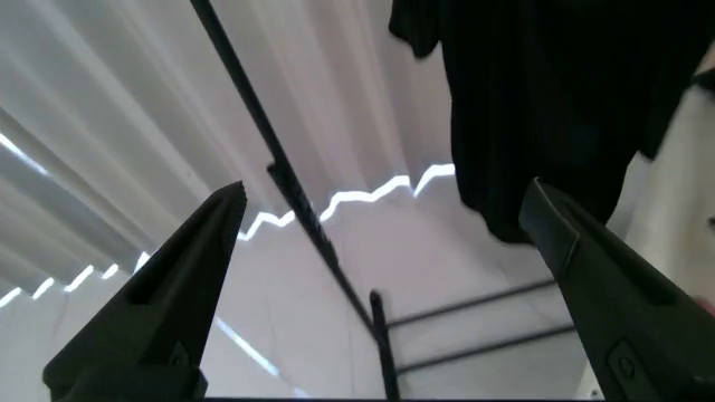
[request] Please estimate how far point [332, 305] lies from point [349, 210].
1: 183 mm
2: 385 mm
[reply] 2: 385 mm
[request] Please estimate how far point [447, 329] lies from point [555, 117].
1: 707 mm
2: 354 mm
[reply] 1: 707 mm
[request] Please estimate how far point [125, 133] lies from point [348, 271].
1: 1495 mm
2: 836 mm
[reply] 2: 836 mm
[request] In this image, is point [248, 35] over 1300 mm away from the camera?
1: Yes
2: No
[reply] 2: No
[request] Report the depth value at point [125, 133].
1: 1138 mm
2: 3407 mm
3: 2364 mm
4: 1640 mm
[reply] 1: 1138 mm
